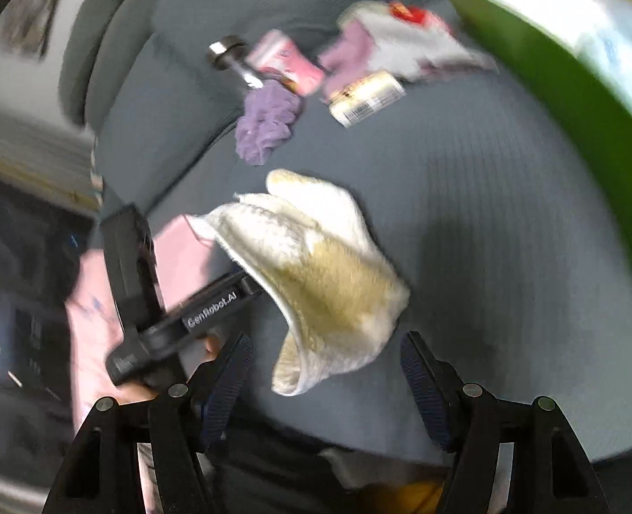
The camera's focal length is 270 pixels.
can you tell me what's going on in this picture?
a black gripper is over a grey sofa with a stained white glove-like item on it, a purple scrunchie and other small items behind, and another black handheld device labelled genrobot.ai at the left.
How much farther from the viewer is the spot at pixel <272, 348> than the sofa seat located at <484, 236>?
about 103 millimeters
Work out how far the spot at pixel <499, 99> is from the spot at pixel <510, 377>.
about 184 millimeters
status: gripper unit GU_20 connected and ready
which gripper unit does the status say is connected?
the connected gripper unit is GU_20.
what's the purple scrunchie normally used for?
tying up hair
